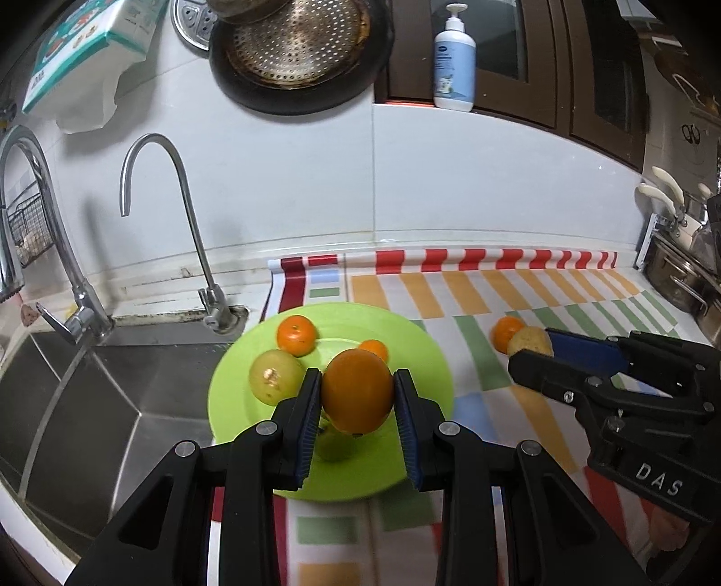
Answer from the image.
Jaw opening for the smooth orange at (356, 389) (meters)? Number only. 0.030
Seen from the camera, which is farther off, the green plate or the smooth orange at (356, 389)? green plate
For this image, determine the depth of the green fruit at (276, 373). Measure in meters. Number only. 0.208
